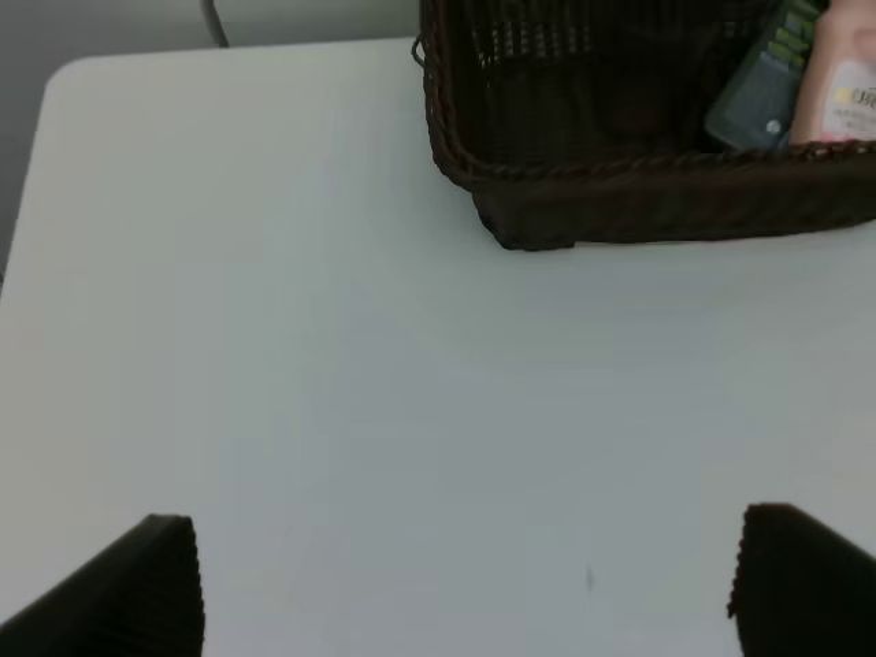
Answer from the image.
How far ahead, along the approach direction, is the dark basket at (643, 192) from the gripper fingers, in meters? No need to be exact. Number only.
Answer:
0.33
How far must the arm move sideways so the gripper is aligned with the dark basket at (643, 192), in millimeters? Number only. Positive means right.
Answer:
102
